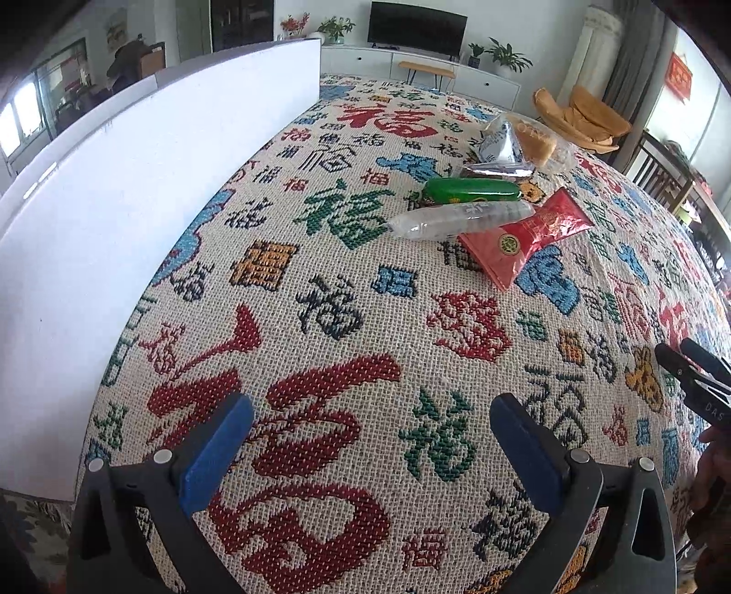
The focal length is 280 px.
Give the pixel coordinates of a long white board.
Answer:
(114, 220)

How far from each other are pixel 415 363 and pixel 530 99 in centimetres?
299.4

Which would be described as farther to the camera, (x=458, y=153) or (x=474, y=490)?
(x=458, y=153)

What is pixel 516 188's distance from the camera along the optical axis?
195 millimetres

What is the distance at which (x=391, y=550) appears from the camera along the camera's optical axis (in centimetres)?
8.5

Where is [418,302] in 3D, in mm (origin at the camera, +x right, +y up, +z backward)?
(26, 6, -148)

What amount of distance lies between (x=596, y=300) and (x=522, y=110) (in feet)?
9.349

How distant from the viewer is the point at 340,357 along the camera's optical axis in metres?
0.128

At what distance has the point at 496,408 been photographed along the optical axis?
3.94 inches

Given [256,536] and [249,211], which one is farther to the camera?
[249,211]

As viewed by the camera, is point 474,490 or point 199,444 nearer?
point 199,444

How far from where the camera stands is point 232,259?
152mm

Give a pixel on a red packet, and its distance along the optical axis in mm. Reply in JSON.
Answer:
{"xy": [526, 238], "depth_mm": 151}

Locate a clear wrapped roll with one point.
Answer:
(457, 220)

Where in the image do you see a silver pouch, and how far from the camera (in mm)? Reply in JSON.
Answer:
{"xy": [496, 146], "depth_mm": 223}

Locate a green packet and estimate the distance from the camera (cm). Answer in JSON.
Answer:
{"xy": [471, 191], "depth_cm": 18.1}

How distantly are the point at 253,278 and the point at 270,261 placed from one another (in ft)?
0.050

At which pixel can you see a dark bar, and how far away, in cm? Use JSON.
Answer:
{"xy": [498, 172], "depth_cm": 20.5}

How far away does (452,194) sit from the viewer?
17.8cm

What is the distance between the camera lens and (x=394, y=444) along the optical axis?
0.110m

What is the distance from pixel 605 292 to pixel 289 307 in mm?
239

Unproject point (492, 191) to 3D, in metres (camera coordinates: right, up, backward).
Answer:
(0.094, 0.094, -0.186)

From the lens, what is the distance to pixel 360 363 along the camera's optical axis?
128 mm
